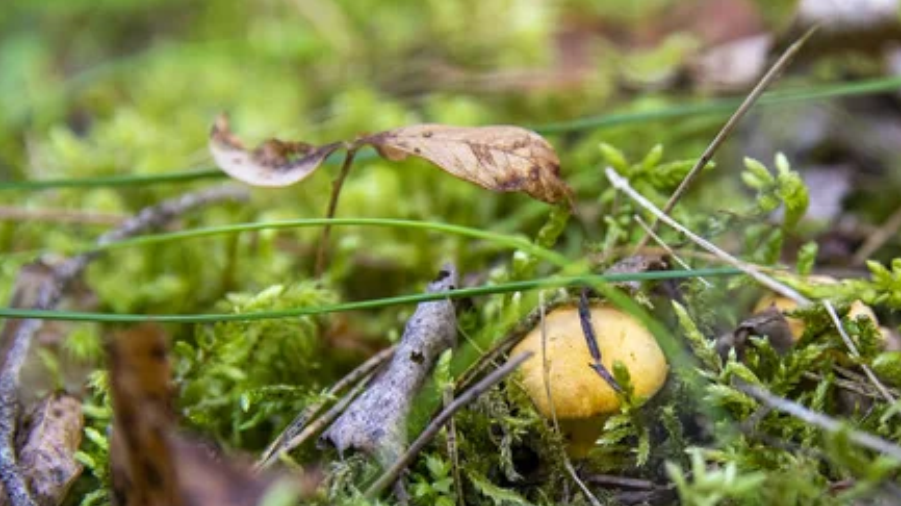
Ignore everything else; how wide is the mushroom near <579, 375> (mm)?
18 mm
Report the depth value at the twig near <21, 350>.
a: 93 mm
b: 203 mm
b
